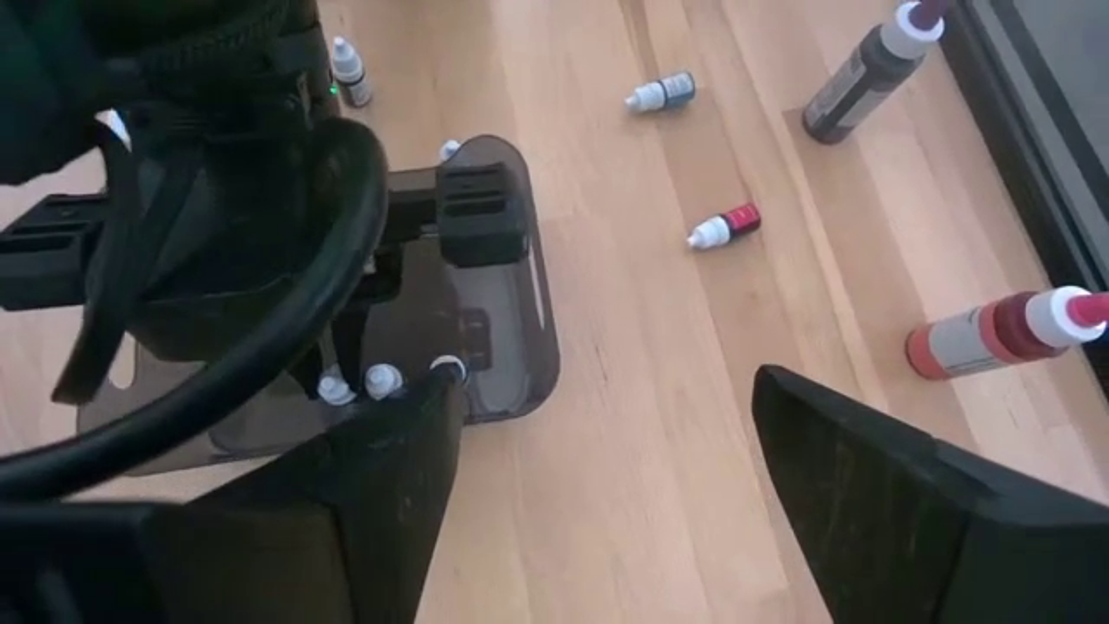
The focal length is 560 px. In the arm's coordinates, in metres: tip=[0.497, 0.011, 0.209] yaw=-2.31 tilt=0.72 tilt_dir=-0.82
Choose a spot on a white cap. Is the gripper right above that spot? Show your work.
White cap: pixel (383, 375)
Going straight down, the gripper lands at: (544, 482)
Gap right in the image ≈ -0.083 m
Gap up in the image ≈ 0.048 m
Image right, in the arm's axes = (cos(yaw), sin(yaw)) = (cos(-2.31), sin(-2.31)) = (-0.674, -0.739)
Image up, in the arm's axes = (-sin(yaw), cos(yaw)) = (0.739, -0.674)
Move = gap right × image right + gap up × image up = -0.083 × (-0.674, -0.739) + 0.048 × (0.739, -0.674) = (0.091, 0.029) m
Goal = tip + move = (0.497, 0.011) + (0.091, 0.029) = (0.588, 0.040) m
Length of the move = √(0.091² + 0.029²) = 0.096 m
Lined up (within 0.02 m)? 0.096 ≥ 0.02, so no
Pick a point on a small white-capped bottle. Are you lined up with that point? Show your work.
Small white-capped bottle: pixel (349, 70)
Going straight down, the gripper lands at: (544, 482)
Gap right in the image ≈ -0.123 m
Gap up in the image ≈ 0.233 m
Image right, in the arm's axes = (cos(yaw), sin(yaw)) = (cos(-2.31), sin(-2.31)) = (-0.674, -0.739)
Image up, in the arm's axes = (-sin(yaw), cos(yaw)) = (0.739, -0.674)
Move = gap right × image right + gap up × image up = -0.123 × (-0.674, -0.739) + 0.233 × (0.739, -0.674) = (0.255, -0.066) m
Goal = tip + move = (0.497, 0.011) + (0.255, -0.066) = (0.752, -0.055) m
Length of the move = √(0.255² + (-0.066)²) = 0.263 m
Lined up (within 0.02 m)? 0.263 ≥ 0.02, so no
